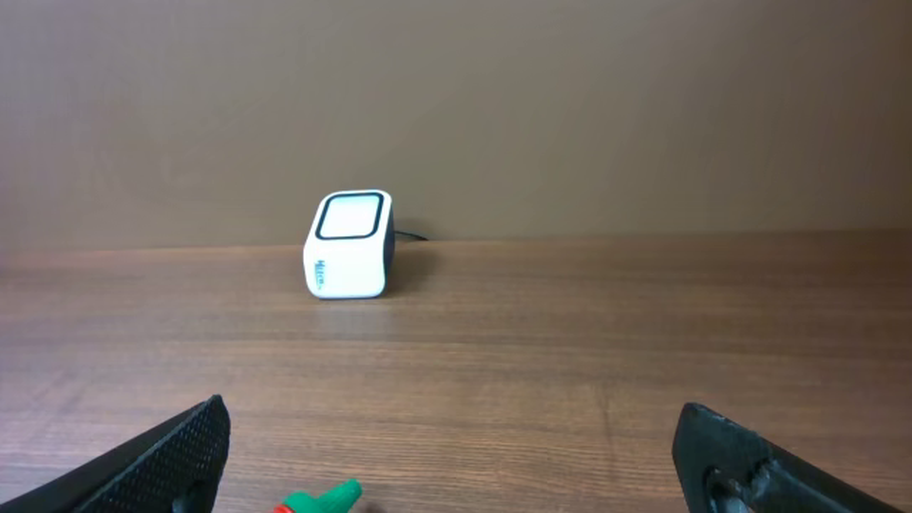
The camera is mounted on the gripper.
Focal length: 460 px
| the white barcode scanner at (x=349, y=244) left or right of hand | Left. |
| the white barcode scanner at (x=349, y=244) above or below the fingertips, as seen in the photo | Above. |
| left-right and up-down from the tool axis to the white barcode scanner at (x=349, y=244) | Left 113 millimeters / down 126 millimeters. |
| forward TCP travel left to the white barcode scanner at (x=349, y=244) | 386 millimeters. |
